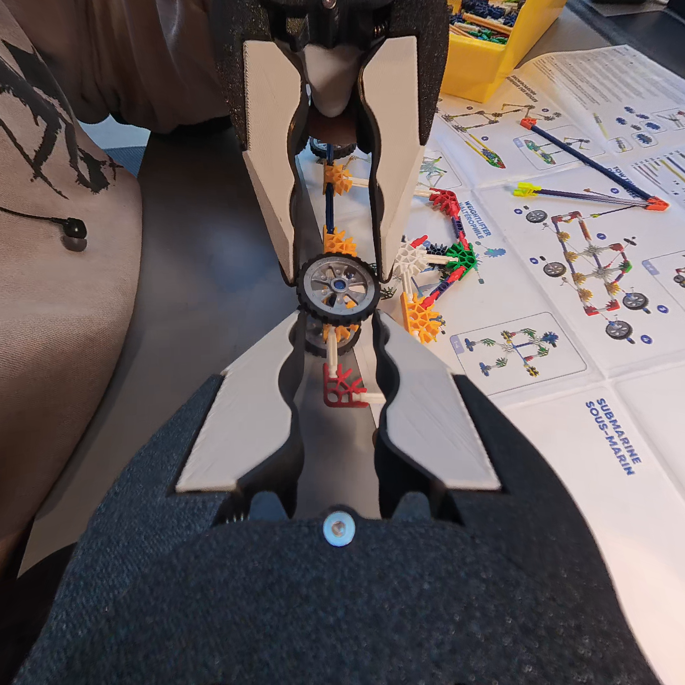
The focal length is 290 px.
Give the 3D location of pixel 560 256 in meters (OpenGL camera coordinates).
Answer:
(0.170, 0.067, -0.224)

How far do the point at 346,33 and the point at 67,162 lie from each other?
0.697 feet

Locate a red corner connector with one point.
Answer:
(341, 389)

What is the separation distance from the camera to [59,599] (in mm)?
49

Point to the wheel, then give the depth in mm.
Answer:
(338,288), 154 mm

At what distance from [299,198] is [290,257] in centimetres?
3.0

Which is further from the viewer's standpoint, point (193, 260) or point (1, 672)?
point (193, 260)

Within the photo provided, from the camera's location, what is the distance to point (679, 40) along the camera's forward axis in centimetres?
36.3

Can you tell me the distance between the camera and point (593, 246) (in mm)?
226

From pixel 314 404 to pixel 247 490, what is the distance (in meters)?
0.119

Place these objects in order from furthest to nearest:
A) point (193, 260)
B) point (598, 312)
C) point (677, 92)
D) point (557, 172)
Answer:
1. point (677, 92)
2. point (557, 172)
3. point (193, 260)
4. point (598, 312)

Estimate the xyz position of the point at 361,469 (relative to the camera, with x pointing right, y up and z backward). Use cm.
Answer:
(1.1, -7.2, -16.4)

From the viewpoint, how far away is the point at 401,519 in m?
0.056

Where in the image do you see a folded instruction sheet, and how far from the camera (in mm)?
(556, 370), 184 mm

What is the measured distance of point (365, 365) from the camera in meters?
0.192

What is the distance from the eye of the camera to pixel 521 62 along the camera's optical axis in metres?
0.359

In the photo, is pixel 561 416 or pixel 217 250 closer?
pixel 561 416

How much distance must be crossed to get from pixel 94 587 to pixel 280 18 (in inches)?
7.74

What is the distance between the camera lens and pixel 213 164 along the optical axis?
29.5cm

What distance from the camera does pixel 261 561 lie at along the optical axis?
0.047 m
